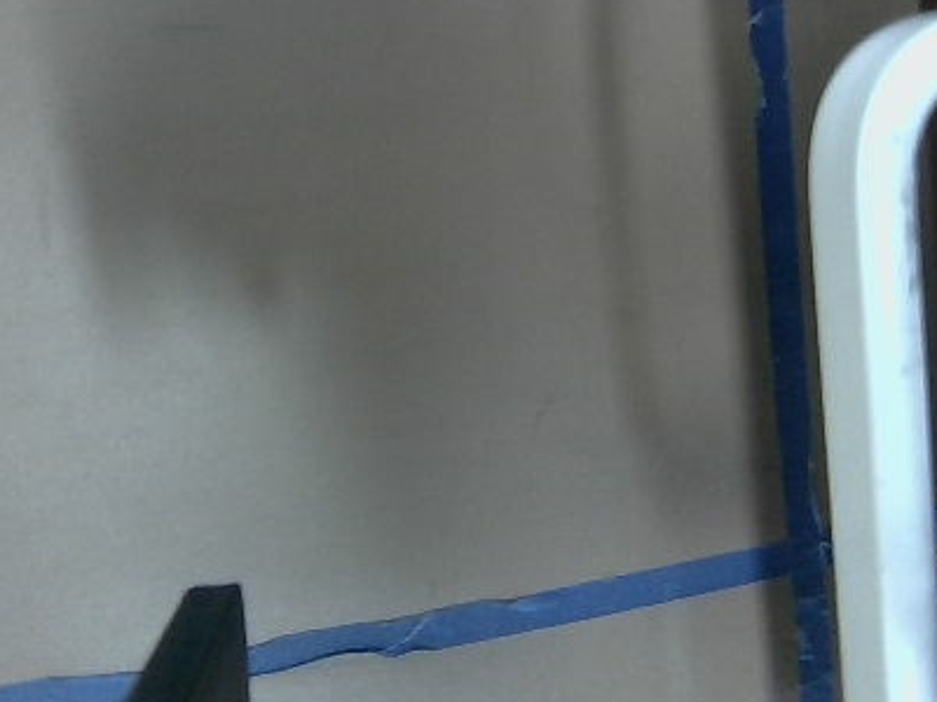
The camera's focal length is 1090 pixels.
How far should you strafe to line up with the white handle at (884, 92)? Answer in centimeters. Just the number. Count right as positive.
+4.1
